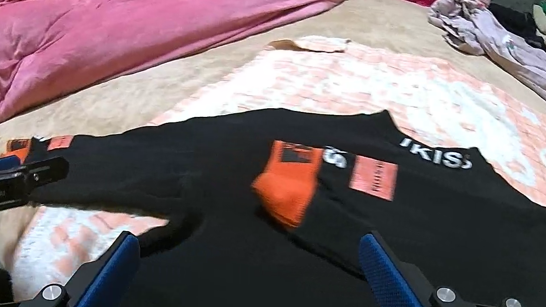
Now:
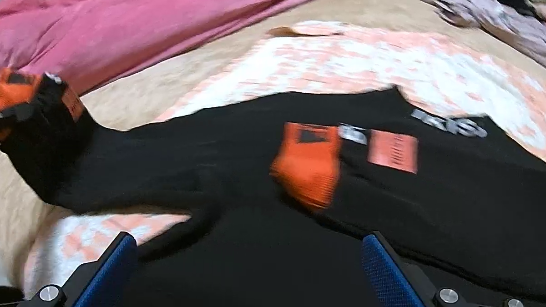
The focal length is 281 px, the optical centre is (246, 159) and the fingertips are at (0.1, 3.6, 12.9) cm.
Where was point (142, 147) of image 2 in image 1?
[133, 149]
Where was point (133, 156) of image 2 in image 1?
[123, 157]
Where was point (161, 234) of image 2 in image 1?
[141, 235]
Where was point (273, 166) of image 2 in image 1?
[254, 182]
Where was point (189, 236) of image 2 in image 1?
[167, 240]
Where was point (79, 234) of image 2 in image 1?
[67, 226]
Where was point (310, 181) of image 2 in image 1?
[286, 200]
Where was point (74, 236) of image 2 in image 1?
[62, 227]
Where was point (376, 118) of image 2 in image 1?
[362, 142]
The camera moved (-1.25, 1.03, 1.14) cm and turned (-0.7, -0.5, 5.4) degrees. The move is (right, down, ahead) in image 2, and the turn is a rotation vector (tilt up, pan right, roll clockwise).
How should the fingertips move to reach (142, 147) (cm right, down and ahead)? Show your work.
Same point in image 1: (133, 149)
Lens distortion: small
With the camera's turn undone = (133, 149) rotated by (0.7, 0.5, -5.4) degrees = (135, 156)
Shift in y = 156 - 147 = 9 px, too small to triangulate
Depth by eye ≈ 30.0 cm
Right of the camera ≈ -11.6 cm
Down from the camera ≈ -1.4 cm
Offset = (right, down, depth) - fingertips = (-11.6, -1.4, 30.0) - (0.1, 3.6, 12.9) = (-11.7, -5.0, 17.1) cm
Would closing now pinch that exact spot? no
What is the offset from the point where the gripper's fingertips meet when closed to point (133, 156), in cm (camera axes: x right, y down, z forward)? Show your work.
Same point in image 1: (123, 157)
Lens distortion: small
With the camera's turn undone = (123, 157) rotated by (0.7, 0.5, -5.4) degrees = (126, 165)
Shift in y = 165 - 156 = 9 px, too small to triangulate
Depth by eye ≈ 28.7 cm
Right of the camera ≈ -12.3 cm
Down from the camera ≈ -0.4 cm
Offset = (right, down, depth) - fingertips = (-12.3, -0.4, 28.7) - (0.1, 3.6, 12.9) = (-12.4, -4.0, 15.8) cm
Would closing now pinch that exact spot? no
